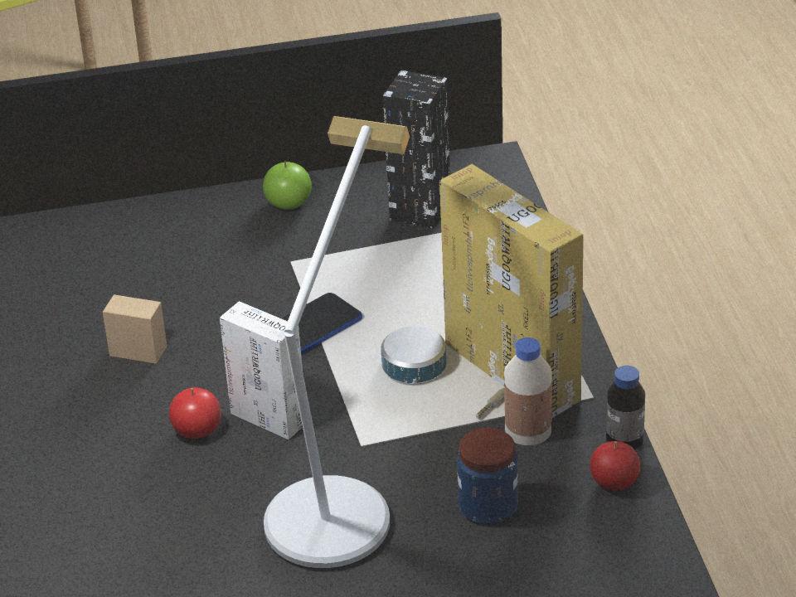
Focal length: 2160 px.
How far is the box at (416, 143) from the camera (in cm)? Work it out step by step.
Actual size ≈ 22.3 cm
Edge pixels: (414, 73), (419, 225)
Size in pixels = √((419 − 414)² + (225 − 73)²) = 152 px
Distance = focal length × actual size ÷ size in pixels = 2160 × 22.3 ÷ 152 = 316.9 cm
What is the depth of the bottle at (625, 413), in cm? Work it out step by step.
Actual size ≈ 10.0 cm
Edge pixels: (624, 442), (627, 365)
Size in pixels = √((627 − 624)² + (442 − 365)²) = 77 px
Distance = focal length × actual size ÷ size in pixels = 2160 × 10.0 ÷ 77 = 280.5 cm
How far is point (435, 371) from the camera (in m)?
2.803
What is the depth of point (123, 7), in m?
5.051
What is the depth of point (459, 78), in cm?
332.7
